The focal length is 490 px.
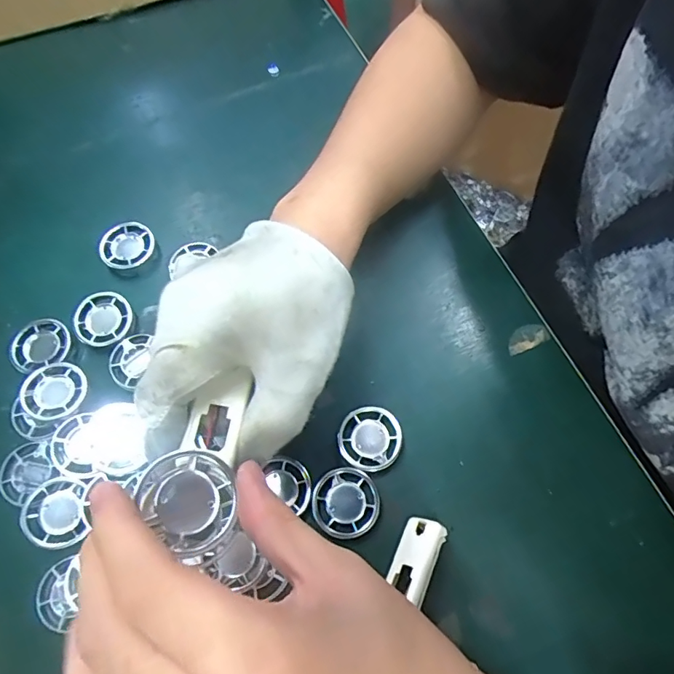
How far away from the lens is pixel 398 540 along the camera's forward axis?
28.1 centimetres

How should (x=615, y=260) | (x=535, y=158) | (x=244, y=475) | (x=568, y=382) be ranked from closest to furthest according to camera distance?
(x=244, y=475)
(x=615, y=260)
(x=568, y=382)
(x=535, y=158)

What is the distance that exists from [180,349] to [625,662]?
0.908 ft

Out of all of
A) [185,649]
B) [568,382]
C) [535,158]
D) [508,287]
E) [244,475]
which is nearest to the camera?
[185,649]

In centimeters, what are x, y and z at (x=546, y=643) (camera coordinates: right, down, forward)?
(11.3, 16.5, 26.5)

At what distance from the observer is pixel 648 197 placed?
24.7cm

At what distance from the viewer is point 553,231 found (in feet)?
1.258

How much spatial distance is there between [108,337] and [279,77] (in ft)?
0.893

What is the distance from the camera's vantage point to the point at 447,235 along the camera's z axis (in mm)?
373

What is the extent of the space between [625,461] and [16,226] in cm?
46.5

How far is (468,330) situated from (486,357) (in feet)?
0.073

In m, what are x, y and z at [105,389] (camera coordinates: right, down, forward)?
(-0.148, 0.034, 0.314)

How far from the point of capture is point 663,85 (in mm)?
224

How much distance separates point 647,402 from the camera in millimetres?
273

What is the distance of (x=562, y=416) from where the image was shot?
12.35 inches

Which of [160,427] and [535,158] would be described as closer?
[160,427]

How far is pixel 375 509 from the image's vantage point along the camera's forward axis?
0.286 meters

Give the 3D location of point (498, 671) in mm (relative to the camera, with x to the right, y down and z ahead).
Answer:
(85, 177, 260)

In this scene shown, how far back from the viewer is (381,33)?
1919mm

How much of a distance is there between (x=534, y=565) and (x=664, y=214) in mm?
203

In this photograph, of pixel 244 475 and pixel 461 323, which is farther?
pixel 461 323

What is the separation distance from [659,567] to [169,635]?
27.4 centimetres

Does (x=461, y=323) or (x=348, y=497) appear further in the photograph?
(x=461, y=323)
